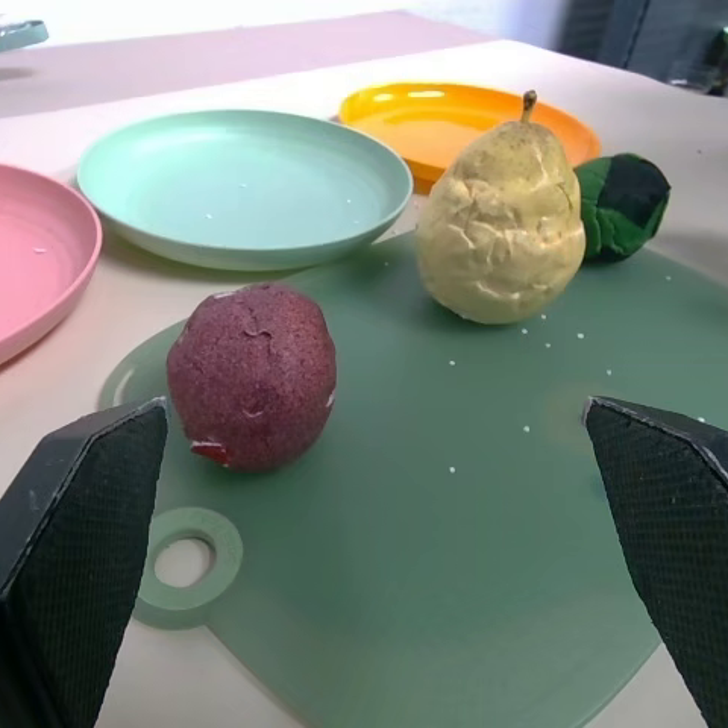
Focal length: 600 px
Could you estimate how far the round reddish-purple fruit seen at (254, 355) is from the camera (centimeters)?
17.9 centimeters
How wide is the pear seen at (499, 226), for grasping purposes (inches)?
3.0 inches
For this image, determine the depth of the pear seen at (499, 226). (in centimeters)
23.8 centimeters
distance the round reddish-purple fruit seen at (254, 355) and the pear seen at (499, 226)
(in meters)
0.120 meters
